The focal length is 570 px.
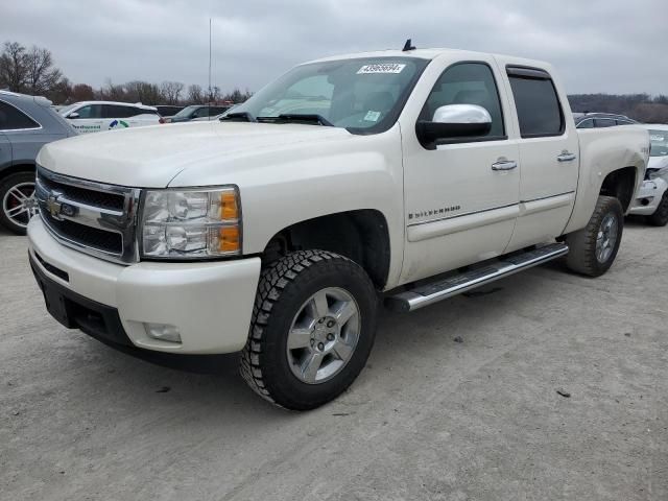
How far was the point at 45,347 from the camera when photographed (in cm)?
360

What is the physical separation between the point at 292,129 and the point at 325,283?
0.90 metres

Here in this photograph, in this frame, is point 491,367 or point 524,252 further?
point 524,252

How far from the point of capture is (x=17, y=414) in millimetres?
2836

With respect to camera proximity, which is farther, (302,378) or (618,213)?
(618,213)

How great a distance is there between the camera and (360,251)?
3.19 m

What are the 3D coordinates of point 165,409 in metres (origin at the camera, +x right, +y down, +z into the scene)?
(-0.87, 0.82, 2.93)

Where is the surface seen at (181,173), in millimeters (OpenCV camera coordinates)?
(-621, -311, 2318)

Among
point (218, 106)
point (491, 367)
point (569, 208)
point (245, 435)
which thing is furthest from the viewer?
point (218, 106)

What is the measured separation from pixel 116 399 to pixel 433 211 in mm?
2003

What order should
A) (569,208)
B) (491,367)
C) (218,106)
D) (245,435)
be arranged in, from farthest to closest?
1. (218,106)
2. (569,208)
3. (491,367)
4. (245,435)

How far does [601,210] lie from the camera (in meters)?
5.09

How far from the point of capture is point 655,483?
238 centimetres

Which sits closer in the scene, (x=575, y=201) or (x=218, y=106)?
(x=575, y=201)

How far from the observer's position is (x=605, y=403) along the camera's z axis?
9.91 feet

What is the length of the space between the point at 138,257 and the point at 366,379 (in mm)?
1511

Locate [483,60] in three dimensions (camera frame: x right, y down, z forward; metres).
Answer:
(1.01, -1.28, 3.85)

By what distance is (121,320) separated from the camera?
2.39 metres

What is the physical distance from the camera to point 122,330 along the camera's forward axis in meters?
2.43

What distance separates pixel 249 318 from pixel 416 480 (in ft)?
3.20

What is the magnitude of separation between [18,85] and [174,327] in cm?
5673

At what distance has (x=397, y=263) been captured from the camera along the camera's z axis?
10.4ft

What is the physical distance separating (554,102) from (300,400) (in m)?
3.21
